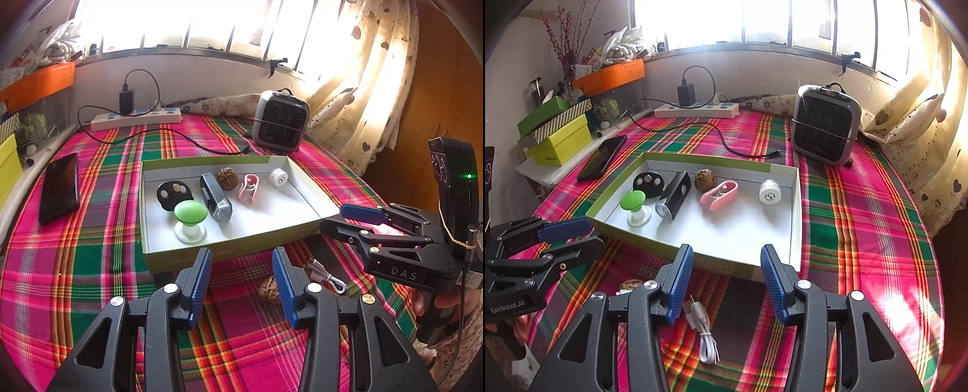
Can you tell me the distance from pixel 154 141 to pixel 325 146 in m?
0.734

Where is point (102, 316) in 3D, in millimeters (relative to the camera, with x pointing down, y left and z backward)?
(46, 57, -50)

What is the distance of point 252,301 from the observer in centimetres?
15.5

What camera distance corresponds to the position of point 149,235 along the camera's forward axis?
17.8 cm

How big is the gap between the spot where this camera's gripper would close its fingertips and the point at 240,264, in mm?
59

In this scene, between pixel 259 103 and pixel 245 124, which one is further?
pixel 245 124

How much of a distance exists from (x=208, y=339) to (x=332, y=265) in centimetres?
16.6

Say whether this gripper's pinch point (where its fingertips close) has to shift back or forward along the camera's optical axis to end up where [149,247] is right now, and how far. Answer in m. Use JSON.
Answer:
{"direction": "forward", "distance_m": 0.036}

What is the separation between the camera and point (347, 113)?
2.225ft

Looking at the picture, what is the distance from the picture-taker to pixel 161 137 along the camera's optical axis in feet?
1.162

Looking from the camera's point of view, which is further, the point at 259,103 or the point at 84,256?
the point at 259,103

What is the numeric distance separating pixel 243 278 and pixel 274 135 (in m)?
0.320

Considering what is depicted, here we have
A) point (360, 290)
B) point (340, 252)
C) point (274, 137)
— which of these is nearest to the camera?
point (360, 290)

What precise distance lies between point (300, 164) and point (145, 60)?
21.26 inches

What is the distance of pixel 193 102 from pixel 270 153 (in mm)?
313

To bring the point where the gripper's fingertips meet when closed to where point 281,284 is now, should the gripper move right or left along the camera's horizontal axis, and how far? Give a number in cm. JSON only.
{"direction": "right", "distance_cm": 2.2}

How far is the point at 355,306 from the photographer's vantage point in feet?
0.209

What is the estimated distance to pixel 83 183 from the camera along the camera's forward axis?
20.9 cm

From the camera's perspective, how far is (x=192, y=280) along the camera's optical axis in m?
0.084

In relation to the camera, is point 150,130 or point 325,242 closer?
point 325,242

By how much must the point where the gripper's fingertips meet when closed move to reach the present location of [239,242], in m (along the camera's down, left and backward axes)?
(-0.001, 0.001, -0.034)

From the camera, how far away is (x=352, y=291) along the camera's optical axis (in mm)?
175

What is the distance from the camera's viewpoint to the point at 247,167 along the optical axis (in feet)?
0.978

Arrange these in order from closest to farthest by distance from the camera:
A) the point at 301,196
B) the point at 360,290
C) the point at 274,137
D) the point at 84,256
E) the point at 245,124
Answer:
the point at 84,256, the point at 360,290, the point at 301,196, the point at 274,137, the point at 245,124

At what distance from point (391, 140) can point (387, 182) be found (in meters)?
0.250

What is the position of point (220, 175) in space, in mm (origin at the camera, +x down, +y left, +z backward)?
(-41, 28, -251)

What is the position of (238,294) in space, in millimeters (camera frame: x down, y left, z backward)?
(83, 3, -157)
